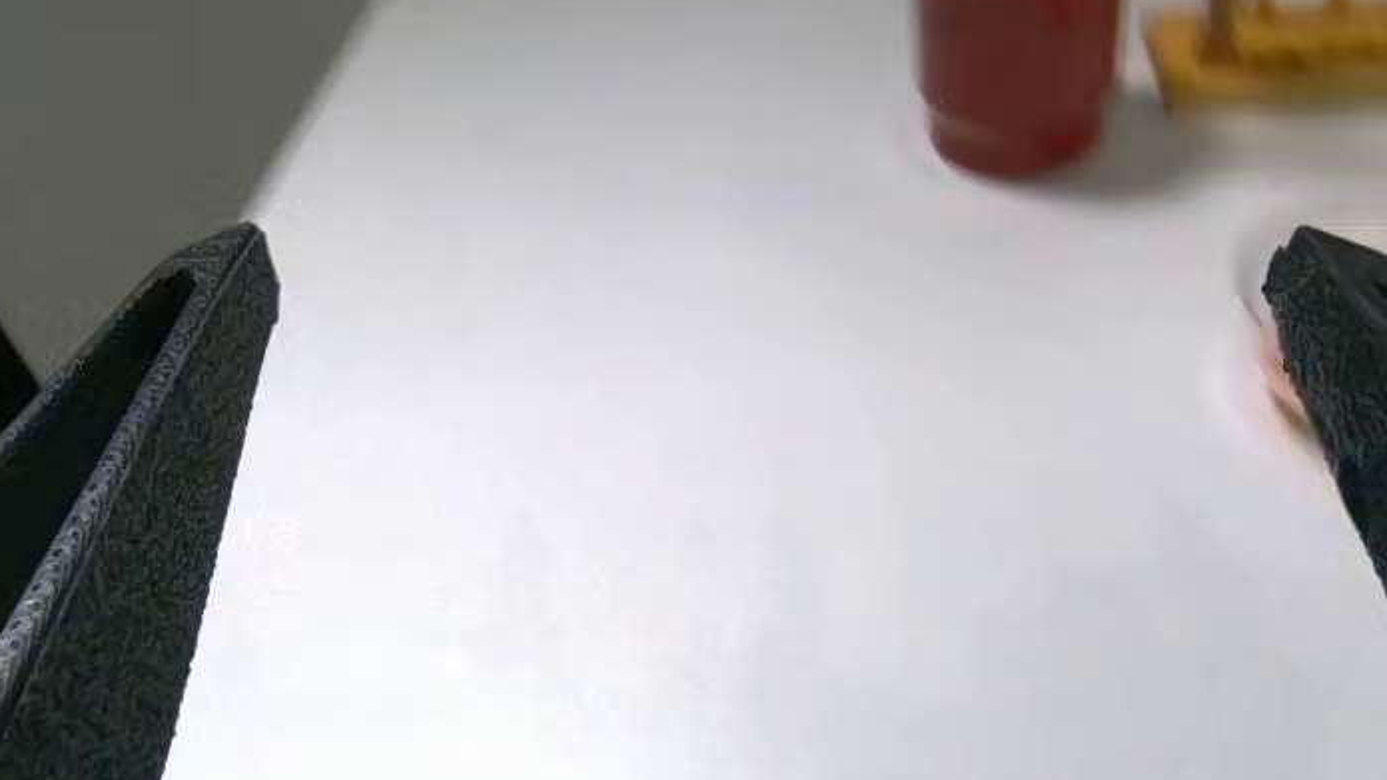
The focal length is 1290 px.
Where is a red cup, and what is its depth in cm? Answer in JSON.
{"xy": [1026, 98], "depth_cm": 48.0}
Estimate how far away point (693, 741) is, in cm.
33.8
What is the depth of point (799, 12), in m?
0.617
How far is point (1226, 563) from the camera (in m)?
0.352
